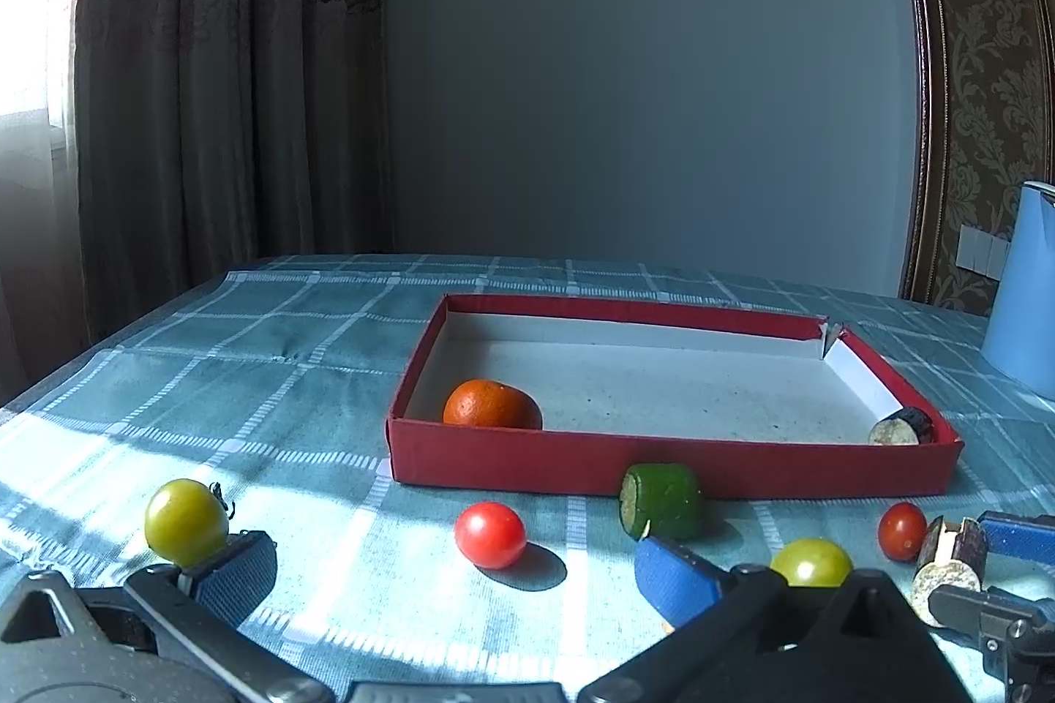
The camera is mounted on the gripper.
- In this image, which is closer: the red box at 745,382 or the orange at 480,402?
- The orange.
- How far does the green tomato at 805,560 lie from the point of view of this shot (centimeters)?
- Around 16 centimeters.
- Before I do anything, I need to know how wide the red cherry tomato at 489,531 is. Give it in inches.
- Around 1 inch.
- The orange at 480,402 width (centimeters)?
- Around 2 centimeters.
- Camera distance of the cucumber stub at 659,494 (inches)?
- Around 8 inches.
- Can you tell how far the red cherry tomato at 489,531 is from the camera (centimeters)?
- Around 20 centimeters.
